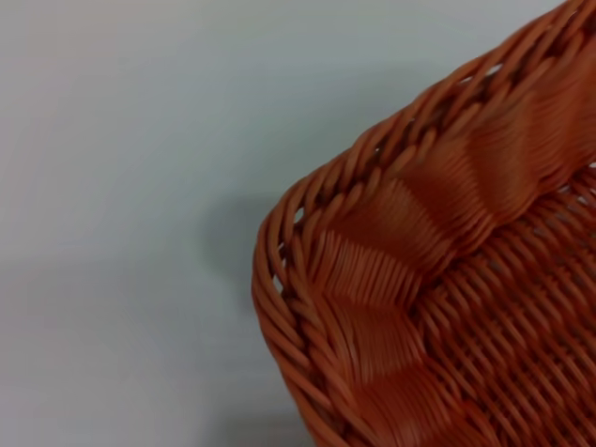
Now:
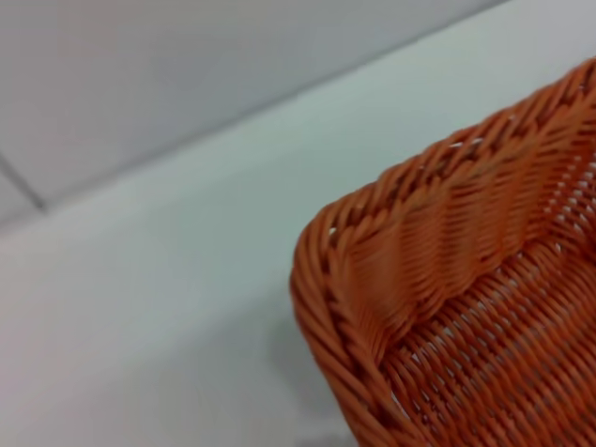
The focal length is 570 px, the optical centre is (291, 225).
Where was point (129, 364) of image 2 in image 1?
[124, 102]
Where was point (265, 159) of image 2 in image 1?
out of view
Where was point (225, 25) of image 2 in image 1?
out of view
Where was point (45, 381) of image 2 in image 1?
[18, 82]
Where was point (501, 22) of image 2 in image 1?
out of view
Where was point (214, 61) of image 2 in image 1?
out of view
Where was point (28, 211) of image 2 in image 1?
out of view
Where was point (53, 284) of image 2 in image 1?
out of view
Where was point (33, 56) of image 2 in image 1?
out of view
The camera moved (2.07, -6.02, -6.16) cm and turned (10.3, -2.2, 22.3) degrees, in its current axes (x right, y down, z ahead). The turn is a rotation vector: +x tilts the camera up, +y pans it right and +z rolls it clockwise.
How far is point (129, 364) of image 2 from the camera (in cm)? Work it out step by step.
In image 1: (124, 102)
Lens distortion: small
Corrected for the turn = (124, 102) rotated by (-10.3, 2.2, -22.3) degrees = (135, 271)
Shift in y = 271 − 364 = -93 px
Pixels from centre = 271 − 225 = 46 px
Depth = (focal length × move down − pixels from centre × move ahead) ÷ shift = (570 × (-6.02) − 46 × (-6.16)) ÷ (-93) = (-3431.4 − (-283.36)) ÷ (-93) = -3148.04 ÷ (-93) = 33.8 cm
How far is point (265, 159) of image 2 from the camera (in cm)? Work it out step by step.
In image 1: out of view, so can't triangulate
Estimated depth ≈ 40.8 cm
